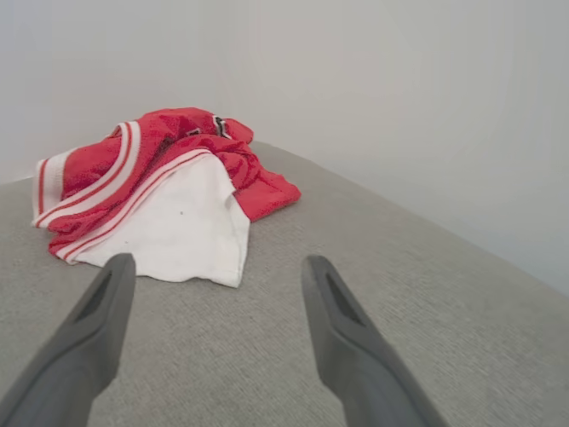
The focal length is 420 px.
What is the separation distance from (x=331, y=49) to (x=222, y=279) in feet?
1.591

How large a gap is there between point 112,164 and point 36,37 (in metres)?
0.560

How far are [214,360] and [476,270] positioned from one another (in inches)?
8.11

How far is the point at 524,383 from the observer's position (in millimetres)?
236

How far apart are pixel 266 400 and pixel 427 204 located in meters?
0.466

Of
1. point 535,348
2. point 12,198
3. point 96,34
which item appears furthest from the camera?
point 96,34

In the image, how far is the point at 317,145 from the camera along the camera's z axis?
2.421 feet

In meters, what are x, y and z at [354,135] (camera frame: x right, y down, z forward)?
(0.105, -0.120, 0.674)

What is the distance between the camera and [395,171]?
64.1 cm

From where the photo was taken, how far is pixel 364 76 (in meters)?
0.633

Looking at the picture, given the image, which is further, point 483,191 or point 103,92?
point 103,92

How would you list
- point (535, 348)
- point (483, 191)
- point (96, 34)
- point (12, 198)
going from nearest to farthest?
point (535, 348), point (12, 198), point (483, 191), point (96, 34)

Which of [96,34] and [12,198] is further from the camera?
[96,34]

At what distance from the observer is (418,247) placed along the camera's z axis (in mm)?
350

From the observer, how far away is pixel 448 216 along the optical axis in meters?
0.601

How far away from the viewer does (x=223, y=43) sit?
83.6cm

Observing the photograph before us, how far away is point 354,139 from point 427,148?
0.388ft

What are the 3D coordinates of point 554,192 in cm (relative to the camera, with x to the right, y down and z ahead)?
(29.0, -2.3, 50.2)

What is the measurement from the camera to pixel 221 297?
277 millimetres

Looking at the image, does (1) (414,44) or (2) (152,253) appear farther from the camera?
(1) (414,44)

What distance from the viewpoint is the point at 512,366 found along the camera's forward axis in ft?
0.806

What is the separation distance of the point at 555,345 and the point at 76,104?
85.1cm

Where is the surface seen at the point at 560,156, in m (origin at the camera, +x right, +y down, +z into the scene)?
(0.286, -0.059, 0.488)
